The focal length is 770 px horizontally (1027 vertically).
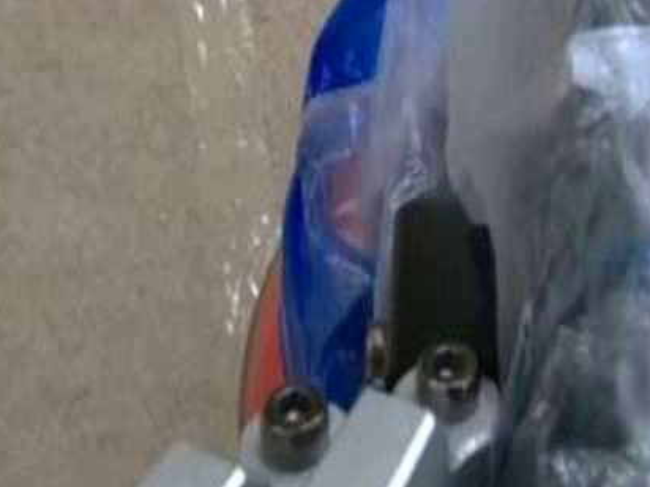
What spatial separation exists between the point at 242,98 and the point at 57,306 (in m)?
0.13

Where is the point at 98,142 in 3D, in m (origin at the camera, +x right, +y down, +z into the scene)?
(-0.121, -0.042, 0.438)

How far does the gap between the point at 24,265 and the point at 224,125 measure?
0.12 metres

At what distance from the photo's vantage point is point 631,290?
0.286 feet

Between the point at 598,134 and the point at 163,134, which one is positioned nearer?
the point at 598,134

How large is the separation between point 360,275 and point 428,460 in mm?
64

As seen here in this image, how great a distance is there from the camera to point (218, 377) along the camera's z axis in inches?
16.83

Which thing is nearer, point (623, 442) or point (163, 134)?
point (623, 442)

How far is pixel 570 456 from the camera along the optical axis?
88 mm

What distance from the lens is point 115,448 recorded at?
0.41 m

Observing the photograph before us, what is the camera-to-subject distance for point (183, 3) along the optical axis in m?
0.47

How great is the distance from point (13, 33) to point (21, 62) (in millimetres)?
13

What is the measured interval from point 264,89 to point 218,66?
28 millimetres

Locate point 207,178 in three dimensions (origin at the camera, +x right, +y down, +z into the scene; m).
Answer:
(-0.065, -0.028, 0.450)

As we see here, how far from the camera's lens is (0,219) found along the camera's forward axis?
416 mm

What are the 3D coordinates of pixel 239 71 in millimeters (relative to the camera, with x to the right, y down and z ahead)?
(-50, -78, 470)

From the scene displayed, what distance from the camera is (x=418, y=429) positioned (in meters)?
0.09

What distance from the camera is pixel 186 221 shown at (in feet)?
1.45

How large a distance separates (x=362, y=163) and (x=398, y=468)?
0.259 ft

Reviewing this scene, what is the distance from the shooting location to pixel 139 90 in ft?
1.48
